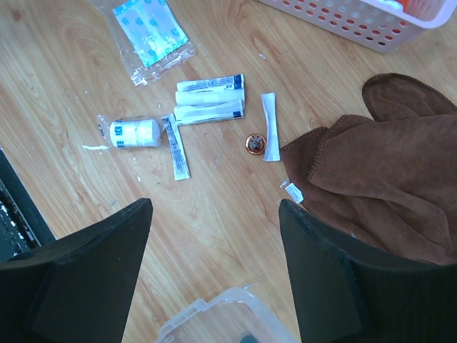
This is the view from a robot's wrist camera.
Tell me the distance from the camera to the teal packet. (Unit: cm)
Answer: 35.3 centimeters
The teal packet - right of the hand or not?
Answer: No
